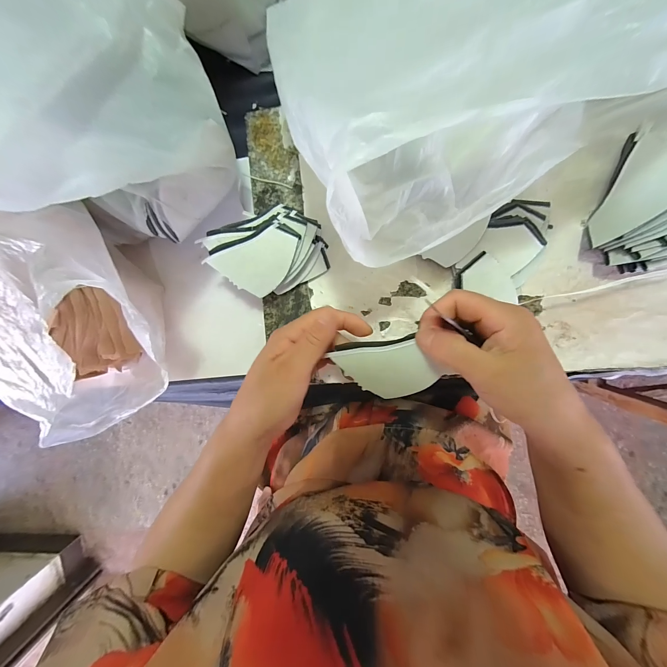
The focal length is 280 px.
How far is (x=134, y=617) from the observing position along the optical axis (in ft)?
0.687

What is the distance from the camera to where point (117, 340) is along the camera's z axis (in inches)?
11.74

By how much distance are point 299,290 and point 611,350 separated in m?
0.327

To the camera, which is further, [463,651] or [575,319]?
[575,319]

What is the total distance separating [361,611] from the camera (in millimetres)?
186

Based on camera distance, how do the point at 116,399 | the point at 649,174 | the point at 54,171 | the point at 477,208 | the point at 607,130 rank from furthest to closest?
the point at 116,399 → the point at 607,130 → the point at 649,174 → the point at 477,208 → the point at 54,171

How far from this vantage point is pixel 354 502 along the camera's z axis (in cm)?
25.4

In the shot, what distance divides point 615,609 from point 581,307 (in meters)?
0.247

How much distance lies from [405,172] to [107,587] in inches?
16.01

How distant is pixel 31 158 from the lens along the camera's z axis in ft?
0.509

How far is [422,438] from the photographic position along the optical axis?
14.14 inches

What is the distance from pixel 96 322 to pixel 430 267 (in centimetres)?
34.9

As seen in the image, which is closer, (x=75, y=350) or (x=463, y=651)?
(x=463, y=651)

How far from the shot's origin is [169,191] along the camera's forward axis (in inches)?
10.03

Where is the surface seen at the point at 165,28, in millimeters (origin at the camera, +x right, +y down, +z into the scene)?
(-127, -231, 213)

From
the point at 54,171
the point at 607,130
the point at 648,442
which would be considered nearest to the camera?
the point at 54,171

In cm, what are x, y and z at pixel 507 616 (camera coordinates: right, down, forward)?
(11.3, 18.3, 18.3)

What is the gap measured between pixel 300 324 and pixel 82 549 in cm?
177.7

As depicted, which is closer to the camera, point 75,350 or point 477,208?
point 477,208

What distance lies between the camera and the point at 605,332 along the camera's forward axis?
0.286 m

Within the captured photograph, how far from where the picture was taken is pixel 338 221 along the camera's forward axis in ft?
0.532

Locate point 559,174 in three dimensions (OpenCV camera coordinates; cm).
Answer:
(22.0, -15.5, 27.4)

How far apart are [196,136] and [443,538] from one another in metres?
0.395
